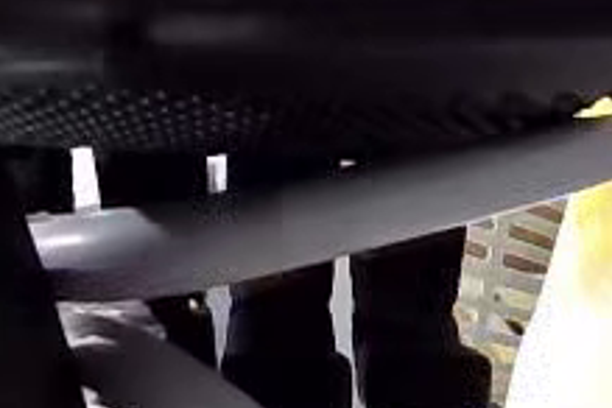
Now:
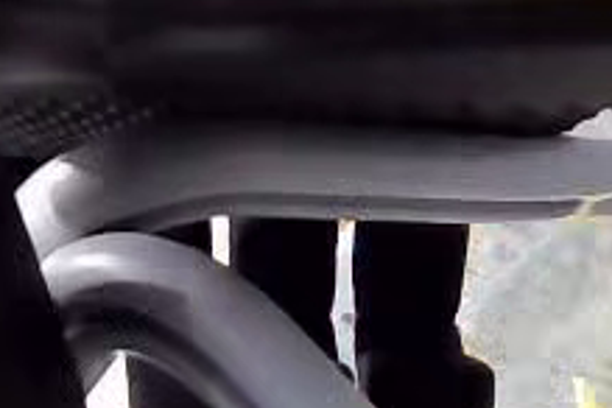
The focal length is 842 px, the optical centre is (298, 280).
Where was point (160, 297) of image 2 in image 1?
moved
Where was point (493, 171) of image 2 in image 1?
moved
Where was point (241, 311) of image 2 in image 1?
moved
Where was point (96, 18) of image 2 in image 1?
on the gripper
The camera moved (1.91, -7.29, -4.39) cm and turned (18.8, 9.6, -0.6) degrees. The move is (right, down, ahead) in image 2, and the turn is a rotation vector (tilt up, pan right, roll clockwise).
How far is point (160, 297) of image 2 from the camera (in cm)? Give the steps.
Match in image 1: it moved, so can't triangulate
Estimated depth ≈ 7.2 cm
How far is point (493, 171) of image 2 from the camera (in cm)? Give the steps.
Match in image 1: it moved, so can't triangulate
Estimated depth ≈ 8.5 cm
